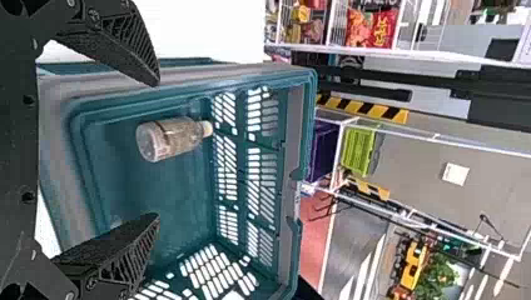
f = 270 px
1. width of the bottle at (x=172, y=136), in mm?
61 mm
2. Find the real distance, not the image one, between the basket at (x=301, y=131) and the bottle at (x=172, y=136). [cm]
21.0 cm
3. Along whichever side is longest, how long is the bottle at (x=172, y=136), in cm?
13.7 cm
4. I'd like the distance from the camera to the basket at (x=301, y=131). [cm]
41.1 cm
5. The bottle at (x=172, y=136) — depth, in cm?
44.5 cm
